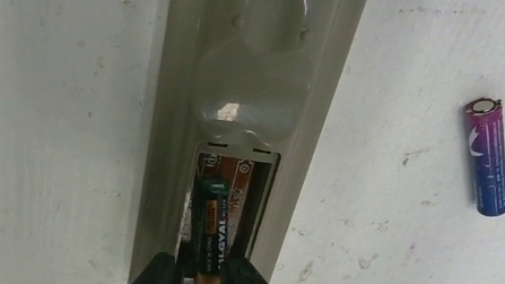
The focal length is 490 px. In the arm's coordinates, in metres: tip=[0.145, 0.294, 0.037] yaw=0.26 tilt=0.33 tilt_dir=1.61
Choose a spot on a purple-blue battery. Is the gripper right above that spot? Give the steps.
Purple-blue battery: at (482, 111)
Going straight down, the gripper lands at: (199, 267)
Gap right in the picture ≈ 0.090 m
Gap up in the picture ≈ 0.040 m
Picture right, in the arm's axes = (cos(yaw), sin(yaw)) = (cos(0.26), sin(0.26)) = (0.966, 0.257)
Picture up, in the arm's axes = (-sin(yaw), cos(yaw)) = (-0.257, 0.966)
Move = gap right × picture right + gap up × picture up = 0.090 × (0.966, 0.257) + 0.040 × (-0.257, 0.966) = (0.077, 0.062) m
Target = tip + move = (0.145, 0.294) + (0.077, 0.062) = (0.222, 0.356) m
Distance to move = √(0.077² + 0.062²) = 0.099 m
Lined up (within 0.02 m)? 0.099 ≥ 0.02, so no
